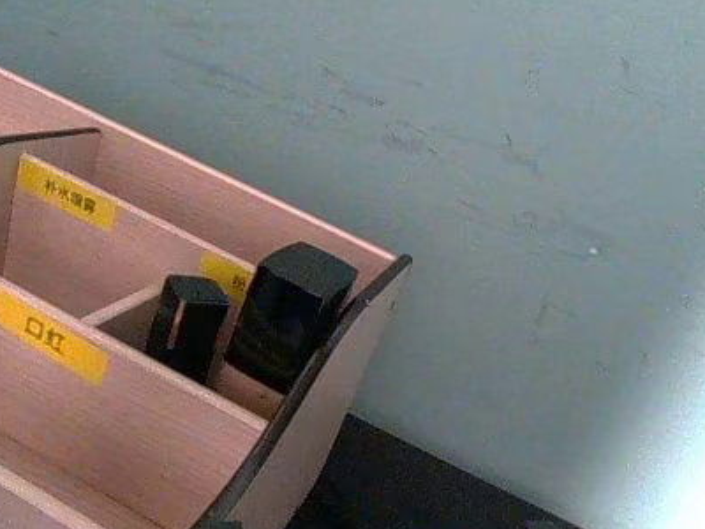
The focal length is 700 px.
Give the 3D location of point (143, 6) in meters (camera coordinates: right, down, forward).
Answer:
(-0.121, -0.149, 0.414)

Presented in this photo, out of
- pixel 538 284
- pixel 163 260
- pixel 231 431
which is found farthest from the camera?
pixel 538 284

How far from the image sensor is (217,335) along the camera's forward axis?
0.873ft

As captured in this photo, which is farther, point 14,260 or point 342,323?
point 14,260

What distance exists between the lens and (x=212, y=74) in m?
0.41

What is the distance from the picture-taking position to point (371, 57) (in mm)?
385

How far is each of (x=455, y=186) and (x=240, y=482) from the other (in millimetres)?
239

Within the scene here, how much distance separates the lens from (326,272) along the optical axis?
24.0cm

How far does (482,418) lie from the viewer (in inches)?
16.61

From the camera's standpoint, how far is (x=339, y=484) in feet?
1.20

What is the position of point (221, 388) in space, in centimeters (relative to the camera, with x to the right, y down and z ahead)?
(-4.7, 4.5, 24.6)

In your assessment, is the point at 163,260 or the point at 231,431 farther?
the point at 163,260

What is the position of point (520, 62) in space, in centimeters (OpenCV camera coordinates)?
(8.6, -10.2, 36.3)

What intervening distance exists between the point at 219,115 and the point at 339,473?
22.0cm

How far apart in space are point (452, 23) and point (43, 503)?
29.7 centimetres

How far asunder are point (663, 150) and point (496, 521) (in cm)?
21.7

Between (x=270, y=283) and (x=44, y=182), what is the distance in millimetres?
129

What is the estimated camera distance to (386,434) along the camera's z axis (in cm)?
42.0

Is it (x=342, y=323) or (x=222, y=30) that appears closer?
(x=342, y=323)

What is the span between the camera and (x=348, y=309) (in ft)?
0.80

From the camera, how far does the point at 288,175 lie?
41.8 centimetres

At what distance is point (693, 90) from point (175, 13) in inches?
11.09

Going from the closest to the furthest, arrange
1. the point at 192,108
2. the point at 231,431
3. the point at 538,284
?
1. the point at 231,431
2. the point at 538,284
3. the point at 192,108
